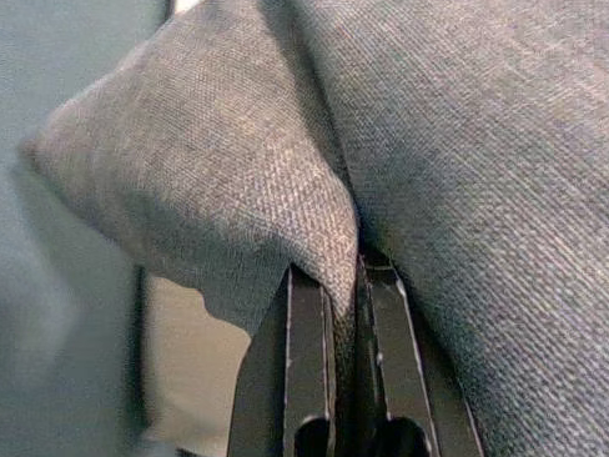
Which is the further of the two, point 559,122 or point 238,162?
point 238,162

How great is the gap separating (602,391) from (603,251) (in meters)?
0.019

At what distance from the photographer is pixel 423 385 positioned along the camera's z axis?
70 millimetres

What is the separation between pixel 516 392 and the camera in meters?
0.070

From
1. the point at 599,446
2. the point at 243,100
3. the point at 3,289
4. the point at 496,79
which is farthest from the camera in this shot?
the point at 3,289

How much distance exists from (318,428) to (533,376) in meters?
0.030

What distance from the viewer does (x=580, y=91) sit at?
3.24 inches

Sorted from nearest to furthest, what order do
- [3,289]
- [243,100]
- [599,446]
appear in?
1. [599,446]
2. [243,100]
3. [3,289]

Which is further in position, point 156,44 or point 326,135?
point 156,44

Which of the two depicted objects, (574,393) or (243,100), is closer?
(574,393)

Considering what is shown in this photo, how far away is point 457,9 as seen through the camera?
0.096 m

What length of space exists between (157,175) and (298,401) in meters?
0.064

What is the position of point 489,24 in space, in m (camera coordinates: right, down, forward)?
(0.034, -0.038, 0.092)

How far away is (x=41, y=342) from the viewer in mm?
301

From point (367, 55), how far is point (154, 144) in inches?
2.04

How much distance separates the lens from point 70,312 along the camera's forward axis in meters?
0.335

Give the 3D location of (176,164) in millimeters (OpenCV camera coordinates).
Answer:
(-28, -14, 109)

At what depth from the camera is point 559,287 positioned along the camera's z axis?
7.1 centimetres

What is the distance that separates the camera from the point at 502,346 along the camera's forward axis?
0.072 m

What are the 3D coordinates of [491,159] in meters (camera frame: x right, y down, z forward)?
(0.030, -0.011, 0.081)

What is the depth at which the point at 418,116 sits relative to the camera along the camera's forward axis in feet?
0.292

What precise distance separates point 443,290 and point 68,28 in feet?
1.188
